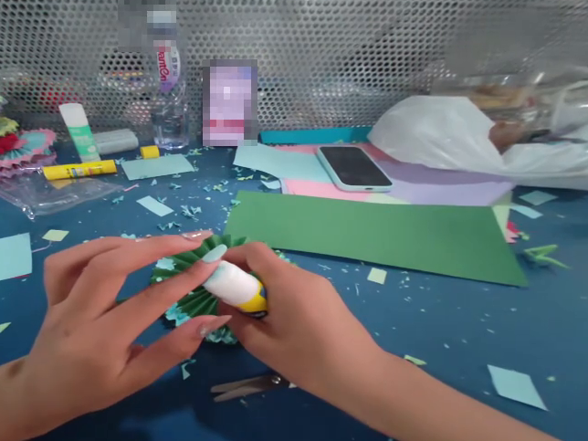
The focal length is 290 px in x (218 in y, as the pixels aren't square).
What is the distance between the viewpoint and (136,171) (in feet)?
1.297

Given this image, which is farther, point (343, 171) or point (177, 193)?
point (343, 171)

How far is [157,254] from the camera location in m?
0.116

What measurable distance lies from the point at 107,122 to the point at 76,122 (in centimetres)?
17.4

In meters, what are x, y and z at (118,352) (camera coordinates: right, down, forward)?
(-0.074, 0.077, 0.106)

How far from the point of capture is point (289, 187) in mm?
429

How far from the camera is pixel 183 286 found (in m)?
0.128

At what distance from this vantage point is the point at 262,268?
167 millimetres

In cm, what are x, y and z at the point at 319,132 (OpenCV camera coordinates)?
(4.2, -22.3, 60.0)

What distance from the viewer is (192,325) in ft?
0.408

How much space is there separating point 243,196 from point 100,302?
30.3 cm

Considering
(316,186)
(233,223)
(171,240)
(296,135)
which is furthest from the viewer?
(296,135)

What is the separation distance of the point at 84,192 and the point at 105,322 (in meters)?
0.311

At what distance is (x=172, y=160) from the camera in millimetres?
441

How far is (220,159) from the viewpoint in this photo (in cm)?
47.2

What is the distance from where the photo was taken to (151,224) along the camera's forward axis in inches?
12.19

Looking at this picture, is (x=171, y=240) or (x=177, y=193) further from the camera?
(x=177, y=193)

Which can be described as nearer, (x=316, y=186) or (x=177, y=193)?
(x=177, y=193)

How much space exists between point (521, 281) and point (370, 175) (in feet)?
0.759

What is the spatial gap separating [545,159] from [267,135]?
37.6cm

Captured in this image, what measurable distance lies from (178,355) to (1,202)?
375 mm

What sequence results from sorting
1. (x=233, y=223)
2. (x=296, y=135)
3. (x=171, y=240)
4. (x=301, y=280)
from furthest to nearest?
(x=296, y=135) > (x=233, y=223) > (x=301, y=280) > (x=171, y=240)

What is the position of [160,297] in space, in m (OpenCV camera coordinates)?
(-0.059, 0.047, 0.119)
